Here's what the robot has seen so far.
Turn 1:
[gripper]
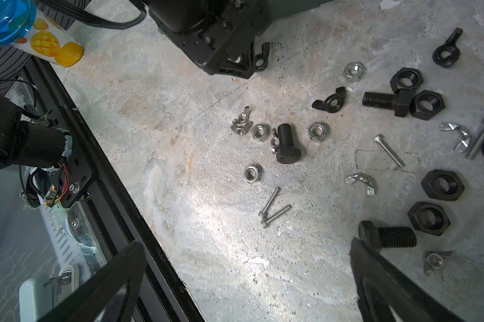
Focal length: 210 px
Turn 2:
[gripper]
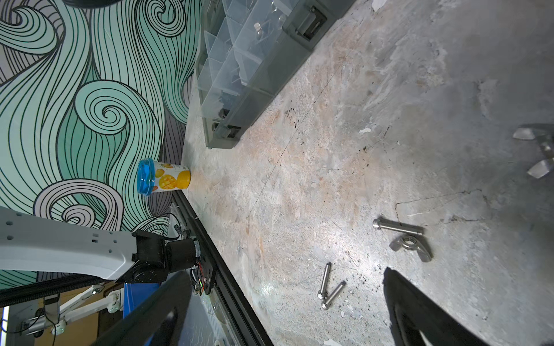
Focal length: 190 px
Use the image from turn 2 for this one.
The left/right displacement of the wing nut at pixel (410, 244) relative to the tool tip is 10.0 cm to the right.
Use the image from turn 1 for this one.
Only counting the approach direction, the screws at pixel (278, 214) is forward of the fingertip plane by 10.4 cm.
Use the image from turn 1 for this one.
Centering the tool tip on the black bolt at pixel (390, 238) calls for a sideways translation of 12.9 cm to the right.
